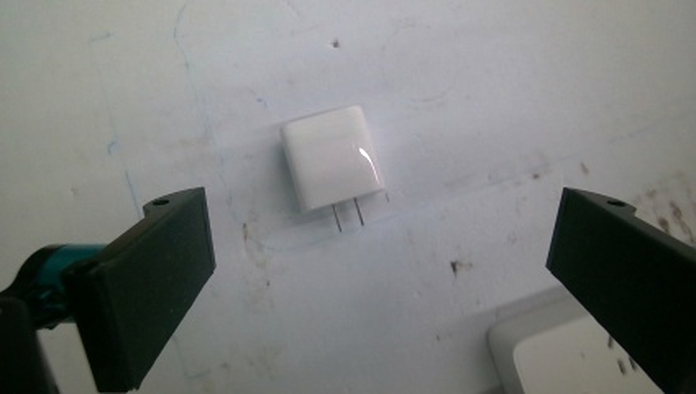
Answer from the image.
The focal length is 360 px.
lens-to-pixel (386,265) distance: 21.2 cm
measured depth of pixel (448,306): 21.1 cm
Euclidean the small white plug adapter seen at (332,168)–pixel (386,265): 6.8 cm
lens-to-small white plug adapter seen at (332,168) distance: 18.9 cm
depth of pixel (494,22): 23.0 cm
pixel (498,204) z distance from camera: 21.8 cm
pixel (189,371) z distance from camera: 20.2 cm
